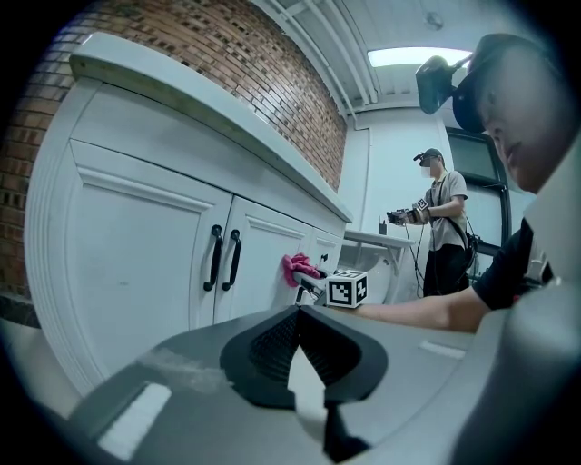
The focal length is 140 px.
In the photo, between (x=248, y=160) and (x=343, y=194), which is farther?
(x=343, y=194)

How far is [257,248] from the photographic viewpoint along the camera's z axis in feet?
1.007

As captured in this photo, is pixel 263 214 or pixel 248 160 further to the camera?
pixel 263 214

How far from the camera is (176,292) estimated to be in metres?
0.181

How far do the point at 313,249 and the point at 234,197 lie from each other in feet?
1.125

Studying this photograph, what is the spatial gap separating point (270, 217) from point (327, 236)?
1.069 ft

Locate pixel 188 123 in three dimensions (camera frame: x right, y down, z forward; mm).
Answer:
(-164, -172, 148)

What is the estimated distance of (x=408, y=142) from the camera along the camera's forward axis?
128.8 centimetres

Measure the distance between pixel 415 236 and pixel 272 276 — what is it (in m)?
1.583

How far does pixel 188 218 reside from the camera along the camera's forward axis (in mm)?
190

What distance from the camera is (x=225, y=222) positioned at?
9.41 inches

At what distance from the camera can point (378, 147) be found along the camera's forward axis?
4.955 feet

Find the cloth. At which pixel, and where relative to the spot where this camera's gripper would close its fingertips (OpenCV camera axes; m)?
[299,266], offset (0.009, 0.039, 0.267)

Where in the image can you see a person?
(445, 228)

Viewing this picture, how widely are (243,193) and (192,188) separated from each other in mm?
97

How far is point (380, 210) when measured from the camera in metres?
1.427

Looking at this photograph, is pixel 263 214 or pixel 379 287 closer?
pixel 263 214

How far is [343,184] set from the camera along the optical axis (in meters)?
1.704

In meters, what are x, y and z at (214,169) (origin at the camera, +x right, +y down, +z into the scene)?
(-0.134, -0.110, 0.202)
